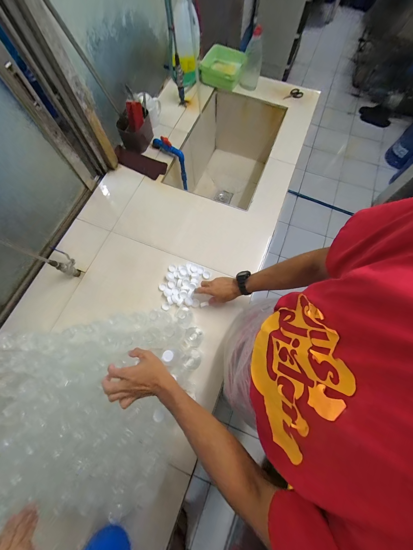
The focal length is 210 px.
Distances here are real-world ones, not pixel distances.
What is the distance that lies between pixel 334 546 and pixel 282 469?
0.312ft

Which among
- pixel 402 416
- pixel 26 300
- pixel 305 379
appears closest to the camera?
pixel 402 416

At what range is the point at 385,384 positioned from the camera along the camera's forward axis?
199 mm

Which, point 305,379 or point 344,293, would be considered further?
point 305,379

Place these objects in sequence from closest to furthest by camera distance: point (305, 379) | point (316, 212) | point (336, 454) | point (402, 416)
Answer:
1. point (402, 416)
2. point (336, 454)
3. point (305, 379)
4. point (316, 212)

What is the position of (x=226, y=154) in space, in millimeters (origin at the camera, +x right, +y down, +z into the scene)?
(136, -812, 1445)

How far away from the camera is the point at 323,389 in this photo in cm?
25.5

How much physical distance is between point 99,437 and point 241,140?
1.556 meters

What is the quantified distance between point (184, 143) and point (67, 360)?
1057 millimetres

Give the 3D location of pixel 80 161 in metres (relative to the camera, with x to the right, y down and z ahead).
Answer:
(-0.471, -0.425, 0.800)

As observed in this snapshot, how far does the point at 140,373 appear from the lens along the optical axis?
0.469 meters

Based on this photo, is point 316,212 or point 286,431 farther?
point 316,212

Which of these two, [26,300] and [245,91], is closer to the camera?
[26,300]

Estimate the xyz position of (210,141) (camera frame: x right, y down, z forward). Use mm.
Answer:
(27, -877, 1398)

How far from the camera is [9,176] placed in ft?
2.095

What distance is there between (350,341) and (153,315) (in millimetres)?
470

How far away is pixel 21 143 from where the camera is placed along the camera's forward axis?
0.625m

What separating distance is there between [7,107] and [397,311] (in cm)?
92.4

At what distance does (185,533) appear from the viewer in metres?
1.165

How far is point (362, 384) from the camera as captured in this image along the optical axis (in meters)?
0.218

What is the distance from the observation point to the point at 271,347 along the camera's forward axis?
386 mm

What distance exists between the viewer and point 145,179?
940mm

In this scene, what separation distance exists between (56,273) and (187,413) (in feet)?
2.137
